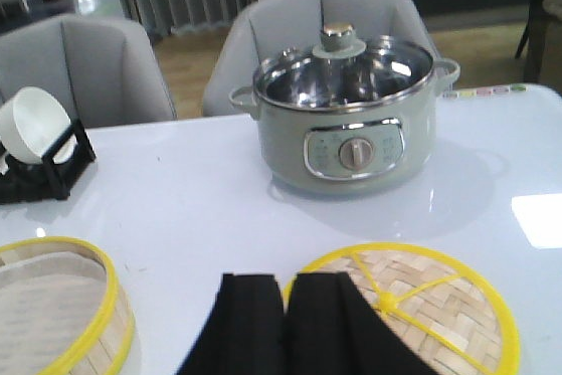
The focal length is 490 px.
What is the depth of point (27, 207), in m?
0.741
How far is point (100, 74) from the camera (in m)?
1.032
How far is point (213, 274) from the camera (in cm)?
57.1
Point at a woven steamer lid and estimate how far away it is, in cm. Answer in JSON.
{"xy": [438, 306], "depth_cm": 45.1}
